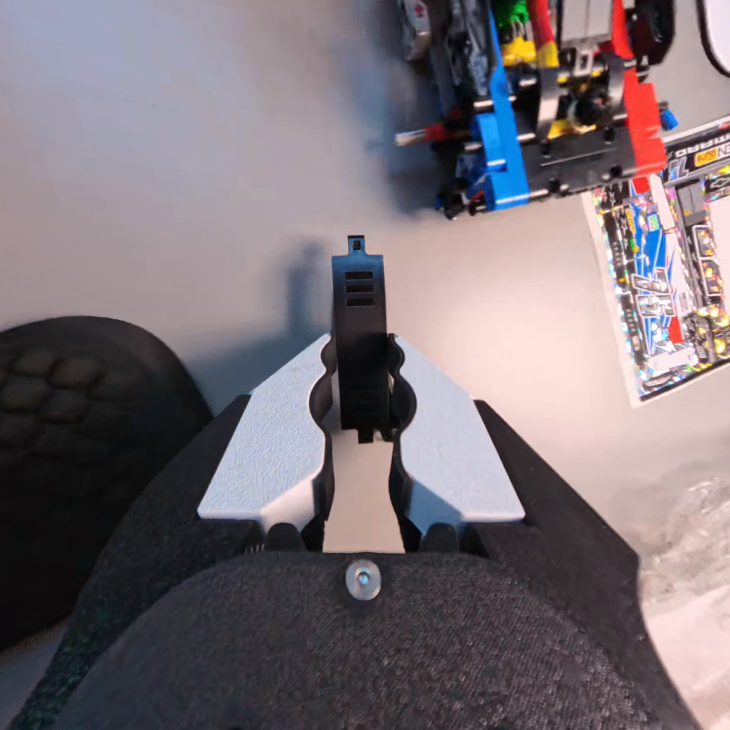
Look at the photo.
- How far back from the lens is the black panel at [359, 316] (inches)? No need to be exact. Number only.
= 6
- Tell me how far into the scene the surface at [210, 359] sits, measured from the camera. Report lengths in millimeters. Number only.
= 159
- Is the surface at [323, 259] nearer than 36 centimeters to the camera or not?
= yes
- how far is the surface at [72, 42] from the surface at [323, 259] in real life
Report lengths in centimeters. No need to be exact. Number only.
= 14
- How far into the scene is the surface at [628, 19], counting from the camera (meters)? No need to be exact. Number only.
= 0.14
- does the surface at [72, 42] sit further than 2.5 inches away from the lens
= yes
